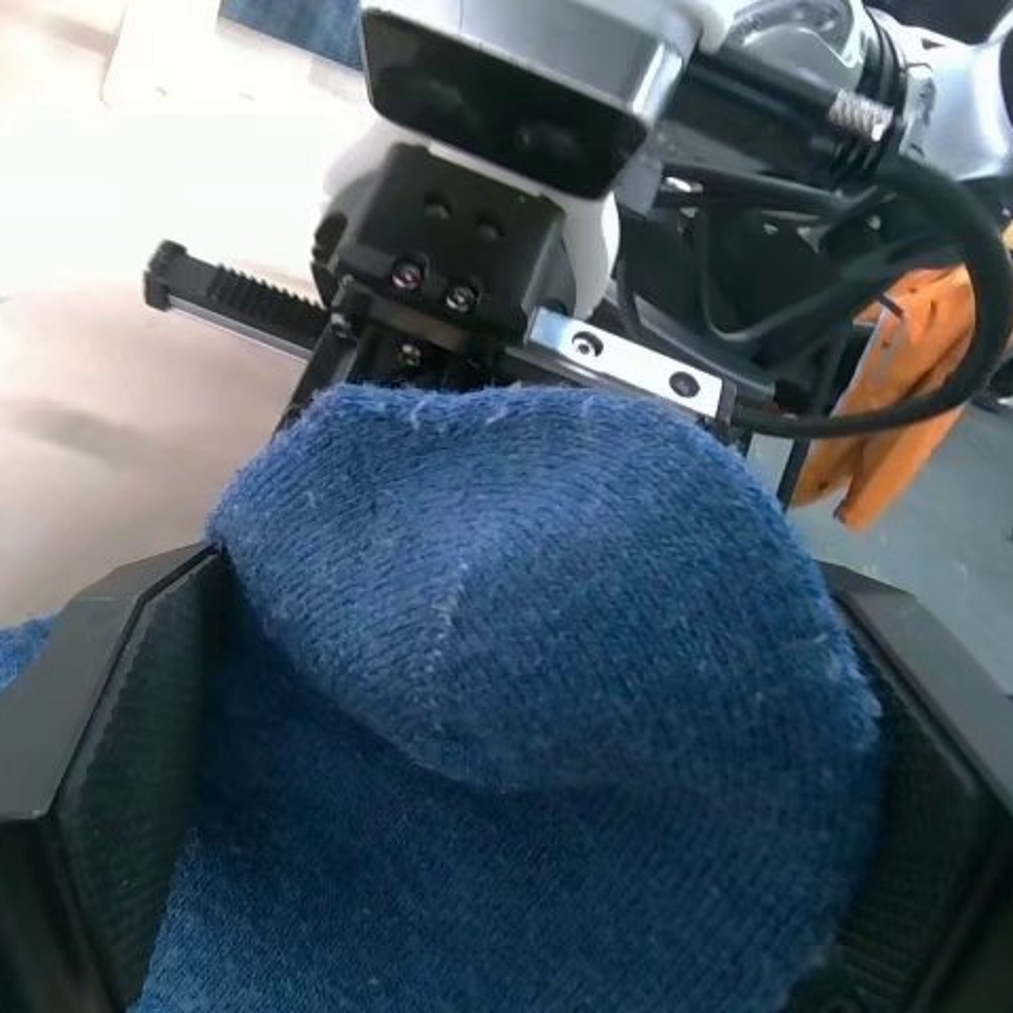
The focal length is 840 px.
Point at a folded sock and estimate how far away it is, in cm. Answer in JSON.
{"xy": [520, 636], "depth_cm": 7.4}
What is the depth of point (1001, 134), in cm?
26.7
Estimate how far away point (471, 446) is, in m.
0.083
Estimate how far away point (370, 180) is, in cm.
14.7
